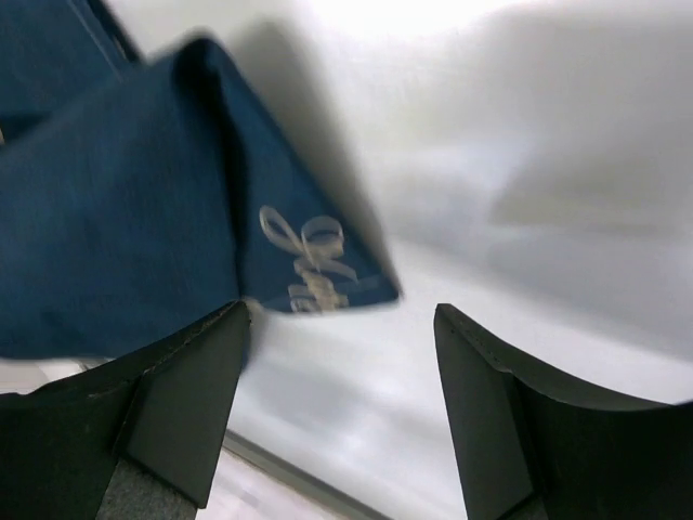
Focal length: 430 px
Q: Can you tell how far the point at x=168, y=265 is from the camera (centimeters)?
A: 20.2 centimeters
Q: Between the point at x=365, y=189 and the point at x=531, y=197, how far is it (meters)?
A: 0.066 meters
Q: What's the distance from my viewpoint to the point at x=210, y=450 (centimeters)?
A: 11.2 centimeters
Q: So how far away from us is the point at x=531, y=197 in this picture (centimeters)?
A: 14.8 centimeters
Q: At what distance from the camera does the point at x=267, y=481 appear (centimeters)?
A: 46.4 centimeters
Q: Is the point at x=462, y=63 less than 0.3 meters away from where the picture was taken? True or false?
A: true
